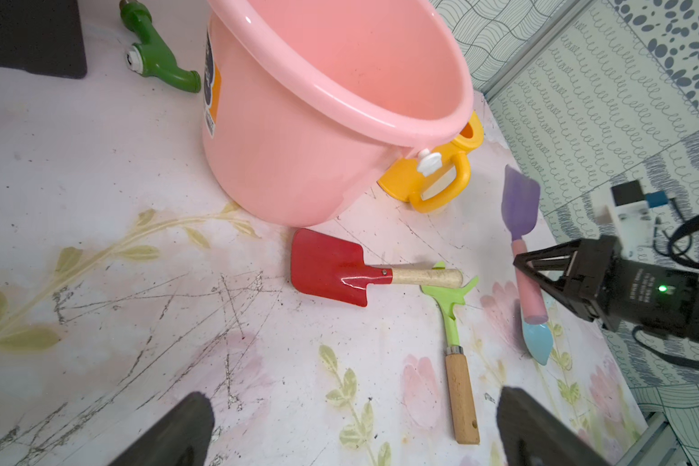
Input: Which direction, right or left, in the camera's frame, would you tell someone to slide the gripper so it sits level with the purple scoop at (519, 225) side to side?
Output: Right.
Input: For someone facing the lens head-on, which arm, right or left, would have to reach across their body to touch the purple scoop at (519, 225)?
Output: Right.
